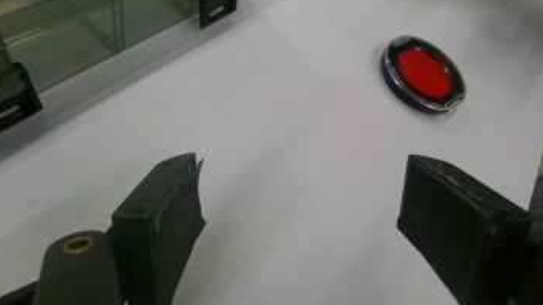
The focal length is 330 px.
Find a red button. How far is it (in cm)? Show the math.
Position in the image: (424, 72)
Edges: (402, 51), (444, 93)
Size in the image = sqrt((444 - 402)^2 + (93 - 51)^2) = 59 px
True size: about 4.0 cm
Depth = focal length * true size / size in the image = 330 * 4.0 / 59 = 22.4 cm
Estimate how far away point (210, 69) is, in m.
0.177
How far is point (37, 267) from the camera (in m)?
0.114
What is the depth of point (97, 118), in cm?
14.5
